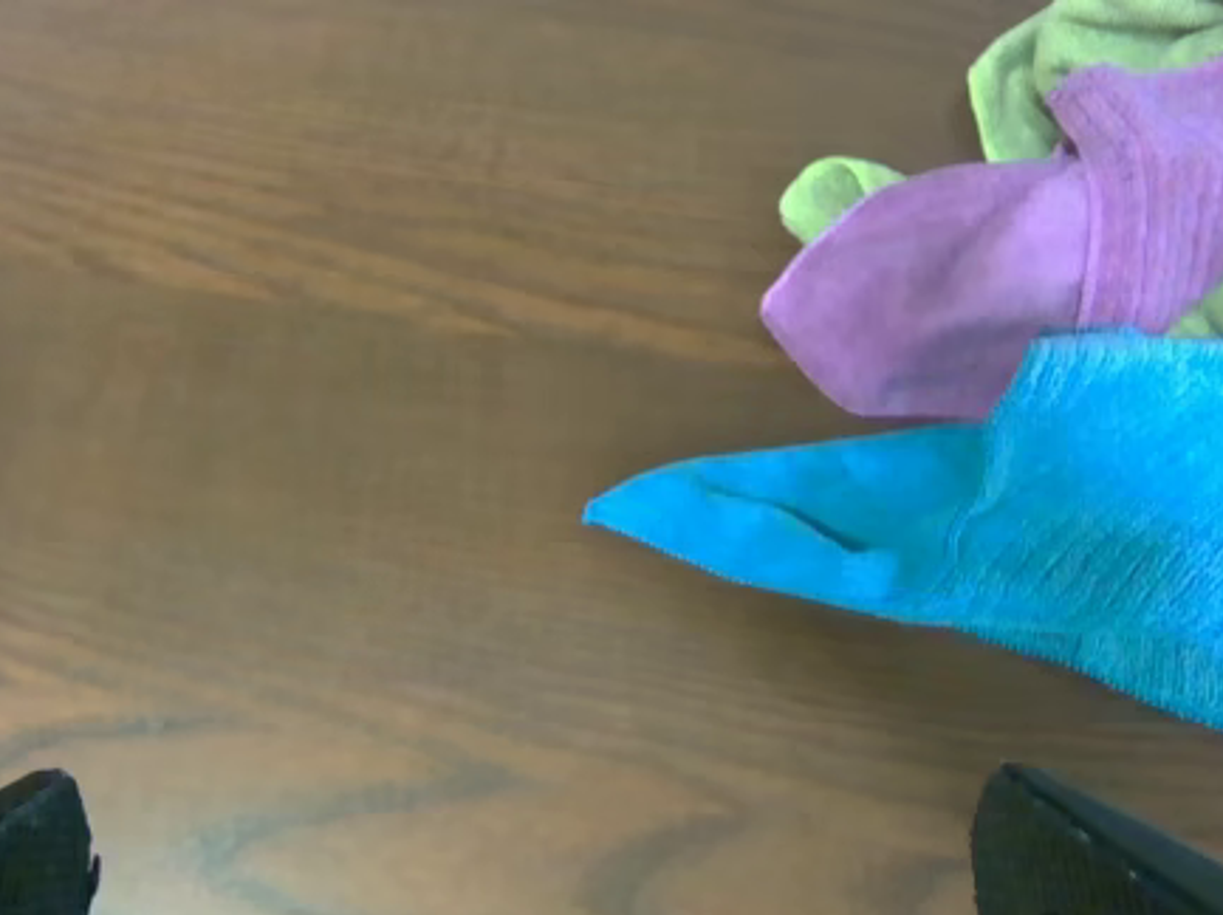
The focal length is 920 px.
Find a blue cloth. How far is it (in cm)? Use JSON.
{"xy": [1162, 526], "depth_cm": 33.5}
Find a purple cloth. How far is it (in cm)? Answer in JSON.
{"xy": [987, 255], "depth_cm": 34.6}
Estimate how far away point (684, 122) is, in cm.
44.0
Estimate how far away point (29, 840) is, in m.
0.09
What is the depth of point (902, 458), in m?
0.35
